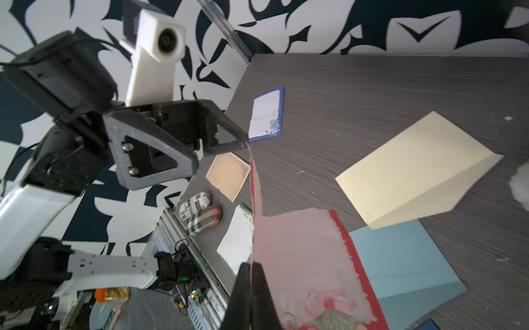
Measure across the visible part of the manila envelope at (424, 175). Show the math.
Actual size ≈ 15.7 cm
Edges: (397, 135), (448, 210)
Size in the image = √((448 - 397)² + (210 - 135)²) = 91 px
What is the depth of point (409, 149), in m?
0.366
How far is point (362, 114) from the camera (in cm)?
44.2
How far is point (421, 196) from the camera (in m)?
0.332
